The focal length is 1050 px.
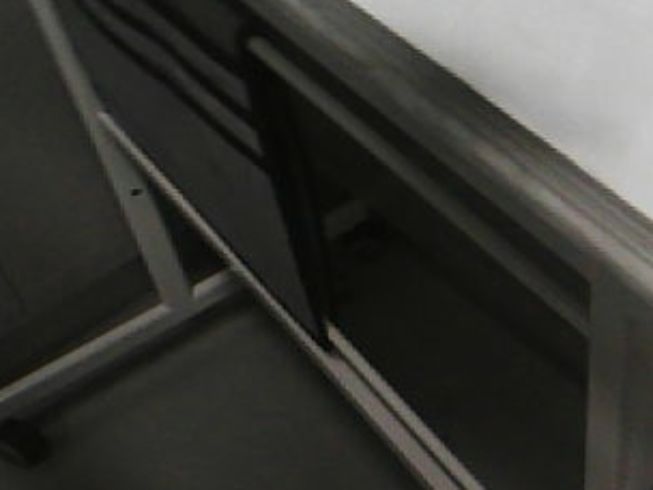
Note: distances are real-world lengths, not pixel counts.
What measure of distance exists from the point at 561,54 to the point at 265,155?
1.252 feet

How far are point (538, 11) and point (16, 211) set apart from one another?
1041 millimetres

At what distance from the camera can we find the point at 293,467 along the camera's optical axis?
125.3 cm

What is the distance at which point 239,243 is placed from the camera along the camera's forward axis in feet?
2.981

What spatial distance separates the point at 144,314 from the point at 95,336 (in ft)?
0.228

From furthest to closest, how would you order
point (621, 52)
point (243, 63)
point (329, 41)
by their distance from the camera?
point (243, 63) → point (329, 41) → point (621, 52)

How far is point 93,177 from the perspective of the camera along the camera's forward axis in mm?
1292

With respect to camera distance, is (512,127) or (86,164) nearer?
(512,127)

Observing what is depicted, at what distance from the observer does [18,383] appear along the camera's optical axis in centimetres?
140.9

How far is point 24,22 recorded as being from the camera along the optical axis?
3.688ft

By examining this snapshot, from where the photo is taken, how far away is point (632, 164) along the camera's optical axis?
302 mm

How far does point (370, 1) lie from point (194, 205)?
61.8cm

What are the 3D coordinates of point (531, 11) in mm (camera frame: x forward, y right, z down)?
(336, 66, -75)

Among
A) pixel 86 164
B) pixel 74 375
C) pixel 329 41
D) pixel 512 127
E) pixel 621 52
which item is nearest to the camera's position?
pixel 621 52

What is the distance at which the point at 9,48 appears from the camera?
1139 millimetres

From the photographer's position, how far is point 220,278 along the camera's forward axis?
144.6cm

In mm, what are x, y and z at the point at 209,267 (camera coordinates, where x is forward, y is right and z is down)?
(1440, -154, 31)

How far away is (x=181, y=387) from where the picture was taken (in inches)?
54.76

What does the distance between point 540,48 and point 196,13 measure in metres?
0.362

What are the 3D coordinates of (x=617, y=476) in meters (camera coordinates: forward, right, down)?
(0.459, 0.131, 0.104)

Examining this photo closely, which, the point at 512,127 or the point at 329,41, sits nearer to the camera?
the point at 512,127

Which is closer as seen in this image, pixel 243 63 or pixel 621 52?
pixel 621 52

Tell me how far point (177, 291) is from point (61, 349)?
0.545ft
